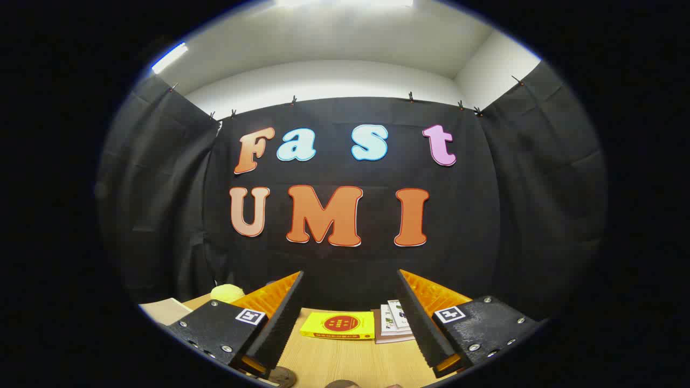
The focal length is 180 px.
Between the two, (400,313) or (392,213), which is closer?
(400,313)

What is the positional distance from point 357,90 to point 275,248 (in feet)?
4.287

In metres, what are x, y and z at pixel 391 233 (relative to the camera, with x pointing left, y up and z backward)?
(-0.186, -0.168, -0.772)

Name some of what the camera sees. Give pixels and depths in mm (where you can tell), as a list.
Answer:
- wooden table [345,361]
- yellow book [338,325]: 485 mm

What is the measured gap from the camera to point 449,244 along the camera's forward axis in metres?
0.740

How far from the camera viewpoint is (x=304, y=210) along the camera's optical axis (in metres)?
0.827

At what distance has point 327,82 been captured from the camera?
3.585 ft

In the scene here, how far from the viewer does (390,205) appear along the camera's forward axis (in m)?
0.789

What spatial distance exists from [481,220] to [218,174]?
5.250 ft

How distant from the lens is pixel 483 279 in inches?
27.03

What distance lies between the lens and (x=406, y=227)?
77.0 centimetres

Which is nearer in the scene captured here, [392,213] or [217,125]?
[392,213]

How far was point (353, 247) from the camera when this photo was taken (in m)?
0.781

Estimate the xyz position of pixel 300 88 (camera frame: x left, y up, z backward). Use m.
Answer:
(0.398, 1.029, -1.097)

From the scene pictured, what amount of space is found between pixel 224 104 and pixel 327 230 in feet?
5.748

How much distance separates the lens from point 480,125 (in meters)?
0.791

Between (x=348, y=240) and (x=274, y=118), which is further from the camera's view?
(x=274, y=118)

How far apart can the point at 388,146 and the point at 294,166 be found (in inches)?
19.31
